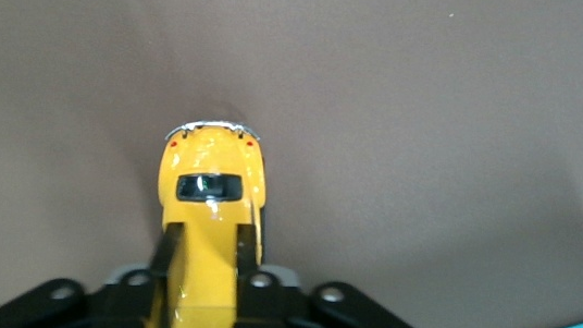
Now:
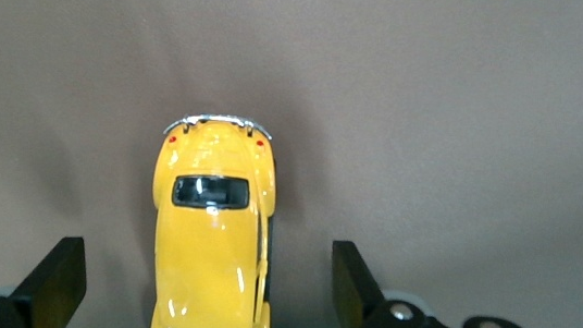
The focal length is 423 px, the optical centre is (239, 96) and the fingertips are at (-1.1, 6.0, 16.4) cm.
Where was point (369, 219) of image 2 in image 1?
[346, 218]
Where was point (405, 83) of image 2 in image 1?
[378, 99]
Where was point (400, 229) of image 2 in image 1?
[374, 227]
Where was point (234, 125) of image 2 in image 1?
[226, 129]
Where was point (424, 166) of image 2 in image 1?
[395, 172]
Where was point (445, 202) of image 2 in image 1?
[413, 204]
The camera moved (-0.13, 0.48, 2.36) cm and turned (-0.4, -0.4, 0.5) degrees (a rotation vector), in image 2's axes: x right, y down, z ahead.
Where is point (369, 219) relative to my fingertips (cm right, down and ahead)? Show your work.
Match in image 1: (346, 218)
Lens distortion: small
Without the rotation = (346, 218) rotated by (0.4, 0.4, -0.5) degrees = (350, 214)
Shift in x = 350 - 369 = -19 px
Pixels from centre = 350 - 239 = 111 px
Depth = (focal length * move right - pixels from centre * move ahead) / shift = (423 * (-0.13) - 111 * 2.36) / (-19) = (-54.99 - 261.96) / (-19) = -316.95 / (-19) = 16.7 cm
Right of the camera = (x - centre x) * depth / focal length = (369 - 239) * 16.7 / 423 = 5.1 cm
Down from the camera = (y - centre y) * depth / focal length = (219 - 96) * 16.7 / 423 = 4.9 cm
Offset = (right, down, depth) - fingertips = (5.1, 4.9, 16.7) - (-1.1, 6.0, 16.4) = (6.2, -1.1, 0.3) cm
Between the fingers? no
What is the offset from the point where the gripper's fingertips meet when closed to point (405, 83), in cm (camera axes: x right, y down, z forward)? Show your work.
Match in image 1: (378, 99)
Lens distortion: small
Without the rotation = (378, 99) rotated by (0.4, 0.4, -0.5) degrees = (381, 95)
Shift in x = 381 - 405 = -24 px
Pixels from centre = 381 - 239 = 142 px
Depth = (focal length * move right - pixels from centre * move ahead) / shift = (423 * (-0.13) - 142 * 2.36) / (-24) = (-54.99 - 335.12) / (-24) = -390.11 / (-24) = 16.3 cm
Right of the camera = (x - centre x) * depth / focal length = (405 - 239) * 16.3 / 423 = 6.4 cm
Down from the camera = (y - centre y) * depth / focal length = (83 - 96) * 16.3 / 423 = -0.5 cm
Offset = (right, down, depth) - fingertips = (6.4, -0.5, 16.3) - (-1.1, 6.0, 16.4) = (7.5, -6.5, -0.1) cm
Between the fingers? no
